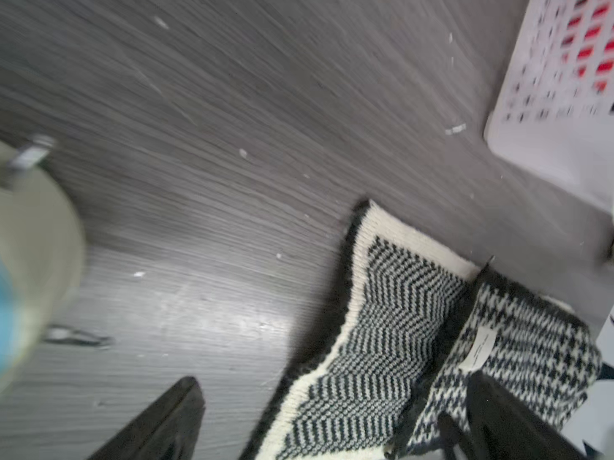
Lining up with the white perforated basket near (603, 44) — what's the left/right and up/down move for the gripper, in centimeters?
Answer: 15 centimeters to the right; 11 centimeters up
How far sideways must you move the gripper to be aligned with the white label near (485, 336), in centimeters?
Answer: 16 centimeters to the right
In the direction the gripper is pointing, how far off is the white perforated basket near (603, 44), in centimeters?
Answer: 12 centimeters
